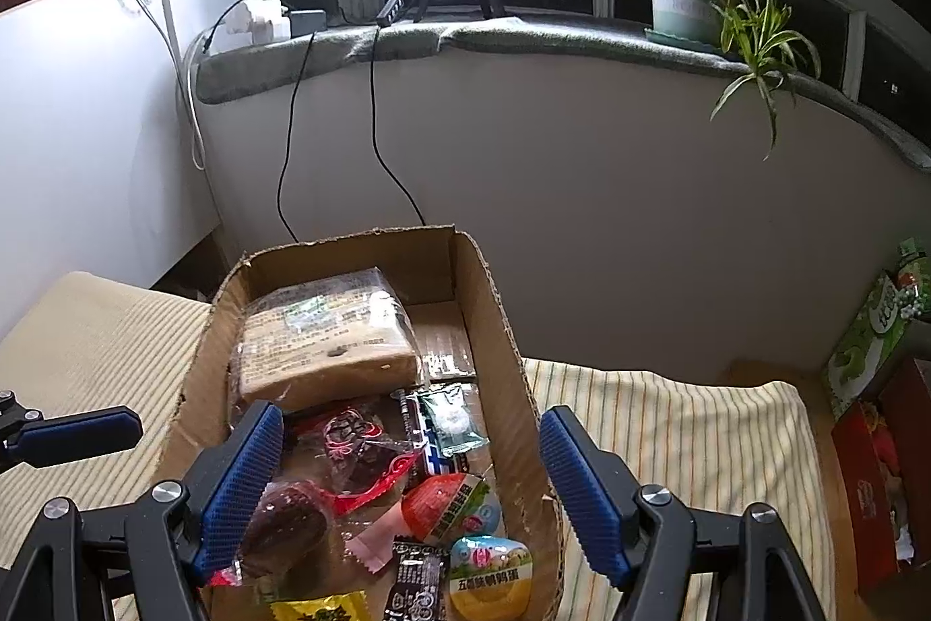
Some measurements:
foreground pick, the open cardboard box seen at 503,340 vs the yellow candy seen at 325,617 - The yellow candy
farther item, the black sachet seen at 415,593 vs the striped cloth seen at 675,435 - The striped cloth
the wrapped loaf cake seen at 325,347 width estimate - 11.1 centimetres
